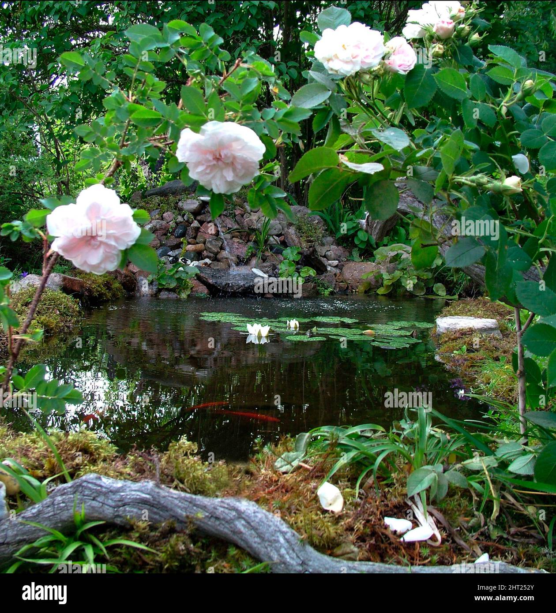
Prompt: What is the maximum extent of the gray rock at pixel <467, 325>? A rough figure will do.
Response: 1 foot

